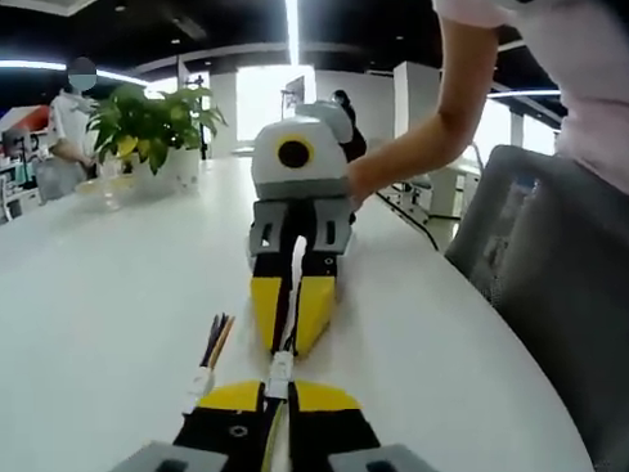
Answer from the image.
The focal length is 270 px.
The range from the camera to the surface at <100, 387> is 105mm.
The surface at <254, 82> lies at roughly 4593mm from the camera.
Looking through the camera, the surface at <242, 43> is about 3797mm away.
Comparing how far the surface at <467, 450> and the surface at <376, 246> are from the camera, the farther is the surface at <376, 246>.
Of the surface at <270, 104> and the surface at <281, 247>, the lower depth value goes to the surface at <281, 247>.
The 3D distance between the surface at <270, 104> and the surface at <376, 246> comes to 5139mm.
